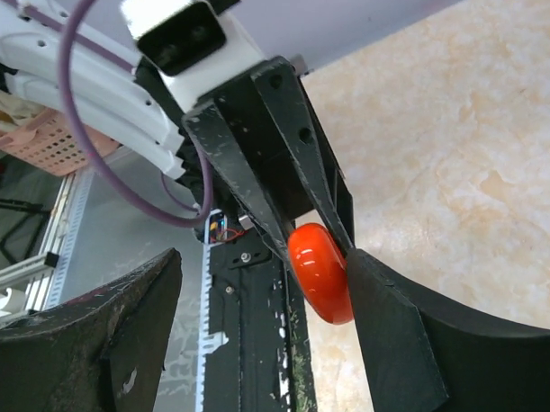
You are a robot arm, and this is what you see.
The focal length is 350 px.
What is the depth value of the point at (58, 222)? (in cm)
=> 81 centimeters.
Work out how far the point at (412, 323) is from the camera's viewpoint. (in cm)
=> 8 centimeters.
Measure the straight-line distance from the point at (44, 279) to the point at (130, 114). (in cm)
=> 56 centimeters.
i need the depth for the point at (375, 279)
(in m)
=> 0.11 meters.
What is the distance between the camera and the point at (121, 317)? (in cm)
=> 9 centimeters.
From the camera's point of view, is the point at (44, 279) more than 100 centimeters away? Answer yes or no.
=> No.
